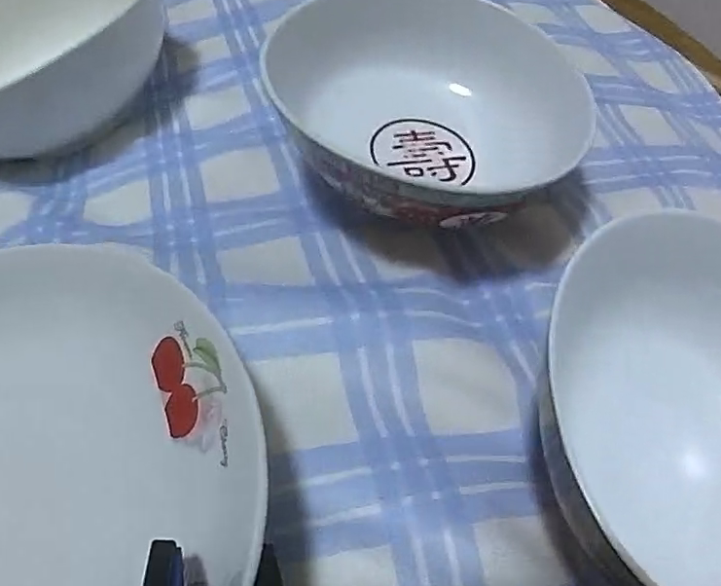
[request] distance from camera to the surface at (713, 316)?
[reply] Maybe 0.161 metres.
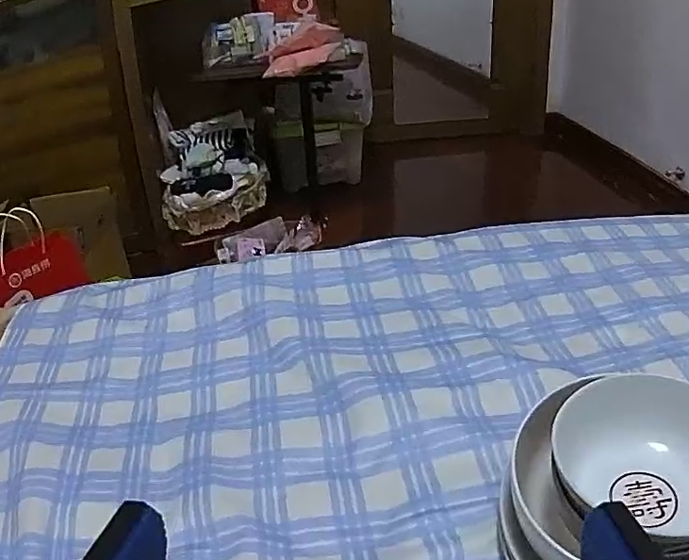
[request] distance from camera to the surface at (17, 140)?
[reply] Maybe 1.366 metres.
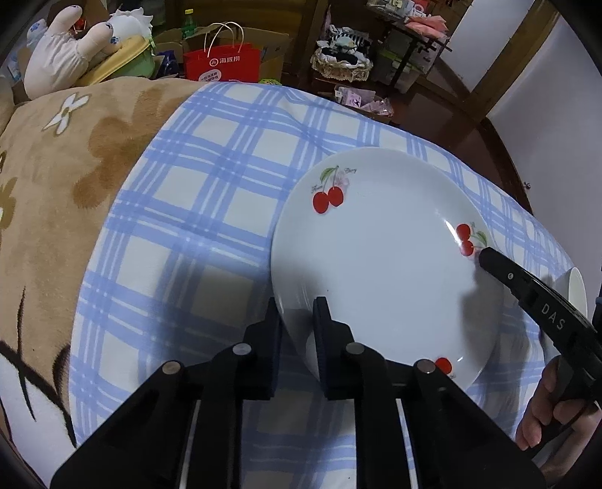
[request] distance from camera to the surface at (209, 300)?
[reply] Maybe 0.113 metres.
